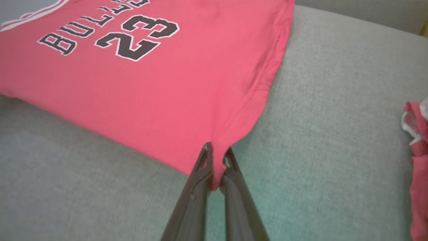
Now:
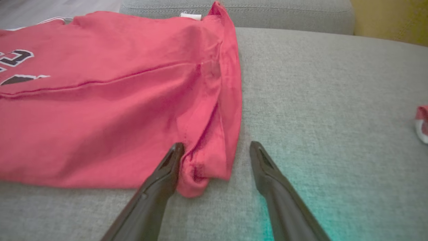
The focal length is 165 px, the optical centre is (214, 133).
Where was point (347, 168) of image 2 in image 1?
[332, 127]
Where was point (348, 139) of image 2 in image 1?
[343, 111]
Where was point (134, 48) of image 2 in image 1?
[212, 17]
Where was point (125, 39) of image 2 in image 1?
[205, 8]
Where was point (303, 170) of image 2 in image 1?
[302, 121]
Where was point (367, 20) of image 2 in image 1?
out of view
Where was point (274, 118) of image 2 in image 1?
[296, 87]
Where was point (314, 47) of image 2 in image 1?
[357, 38]
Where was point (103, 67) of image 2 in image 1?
[191, 30]
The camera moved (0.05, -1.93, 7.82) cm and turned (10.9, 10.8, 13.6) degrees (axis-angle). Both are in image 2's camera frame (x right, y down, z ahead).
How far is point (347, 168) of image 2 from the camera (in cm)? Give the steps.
In image 1: (332, 127)
Lens distortion: small
With the camera's turn undone = (332, 127) rotated by (-10.9, -10.8, -13.6) degrees = (289, 136)
Parallax in x = 289 − 347 = -58 px
Pixels from centre = 289 − 214 = 75 px
Depth = (focal length × move right − pixels from centre × move ahead) / parallax = (165 × 0.05 − 75 × 7.82) / (-58) = (8.25 − 586.5) / (-58) = -578.25 / (-58) = 10.0 cm
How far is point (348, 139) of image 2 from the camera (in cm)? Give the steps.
In image 1: (343, 111)
Lens distortion: small
With the camera's turn undone = (343, 111) rotated by (-10.9, -10.8, -13.6) degrees = (293, 121)
Parallax in x = 293 − 348 = -55 px
Pixels from centre = 293 − 214 = 79 px
Depth = (focal length × move right − pixels from centre × move ahead) / parallax = (165 × 0.05 − 79 × 7.82) / (-55) = (8.25 − 617.78) / (-55) = -609.53 / (-55) = 11.1 cm
